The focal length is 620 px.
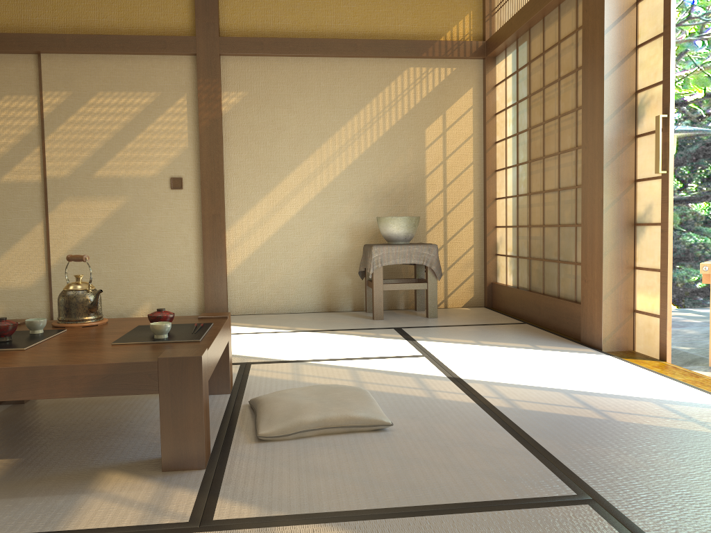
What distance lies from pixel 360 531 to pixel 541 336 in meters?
2.84

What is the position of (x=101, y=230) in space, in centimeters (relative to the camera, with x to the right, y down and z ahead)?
(-216, -30, 523)

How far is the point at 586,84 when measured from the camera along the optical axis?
3.66 metres

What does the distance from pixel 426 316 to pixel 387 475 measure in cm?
322

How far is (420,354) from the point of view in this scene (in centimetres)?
351

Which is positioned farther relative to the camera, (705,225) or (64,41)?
(705,225)

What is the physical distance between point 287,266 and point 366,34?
2151 millimetres

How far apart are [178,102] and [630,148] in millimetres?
3607

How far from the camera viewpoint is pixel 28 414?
2.48m

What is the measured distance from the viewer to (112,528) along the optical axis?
4.96 feet

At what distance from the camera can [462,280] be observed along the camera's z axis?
5.61 meters

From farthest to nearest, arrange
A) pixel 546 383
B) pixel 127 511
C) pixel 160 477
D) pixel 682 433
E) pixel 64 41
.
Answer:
pixel 64 41 > pixel 546 383 > pixel 682 433 > pixel 160 477 > pixel 127 511

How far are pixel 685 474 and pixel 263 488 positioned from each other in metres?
1.21

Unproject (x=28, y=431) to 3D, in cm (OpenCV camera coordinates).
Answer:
(-121, 61, 227)

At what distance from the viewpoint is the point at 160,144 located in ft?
17.2

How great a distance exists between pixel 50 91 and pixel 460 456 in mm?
4745

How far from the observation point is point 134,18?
5.16 meters

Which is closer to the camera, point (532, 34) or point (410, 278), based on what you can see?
point (532, 34)

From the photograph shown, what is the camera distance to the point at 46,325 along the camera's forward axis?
2592mm

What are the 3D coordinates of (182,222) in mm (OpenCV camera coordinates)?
(-1492, -380, 5304)

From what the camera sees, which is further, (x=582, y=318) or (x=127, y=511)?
(x=582, y=318)

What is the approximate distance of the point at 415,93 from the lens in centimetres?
546

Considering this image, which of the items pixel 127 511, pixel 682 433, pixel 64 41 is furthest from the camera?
pixel 64 41
